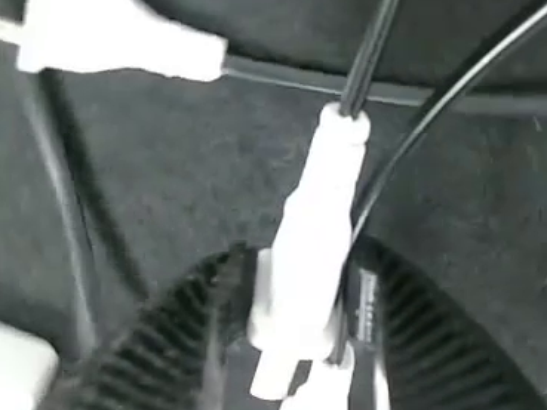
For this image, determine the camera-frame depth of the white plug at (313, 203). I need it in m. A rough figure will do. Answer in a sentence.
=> I'd say 0.12m.
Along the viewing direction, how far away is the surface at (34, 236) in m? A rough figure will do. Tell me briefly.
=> Somewhere near 0.18m.
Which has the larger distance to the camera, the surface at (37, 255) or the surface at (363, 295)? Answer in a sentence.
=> The surface at (37, 255), it's more distant.
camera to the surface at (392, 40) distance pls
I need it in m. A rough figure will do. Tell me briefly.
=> Estimated at 0.15m.
